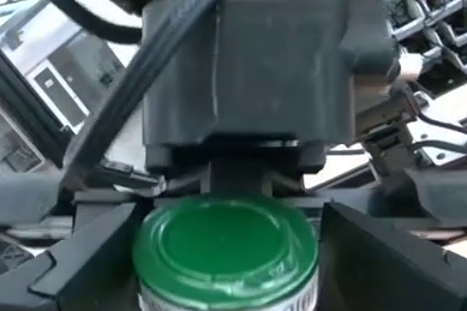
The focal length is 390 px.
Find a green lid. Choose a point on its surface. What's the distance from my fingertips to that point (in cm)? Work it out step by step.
Where the fingertips would meet: at (229, 217), depth ≈ 10.9 cm
Green lid: at (226, 250), depth ≈ 9.0 cm
Ahead = object depth − fingertip depth = 9.0 − 10.9 = -1.9 cm
Right of the fingertips ≈ -0.2 cm
Down from the fingertips ≈ 0.4 cm
Straight-line distance = √(ahead² + right² + down²) = √((-1.9)² + (-0.2)² + 0.4²) = 2.0 cm
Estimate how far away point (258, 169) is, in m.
0.123
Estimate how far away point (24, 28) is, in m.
4.796
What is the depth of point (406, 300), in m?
0.070
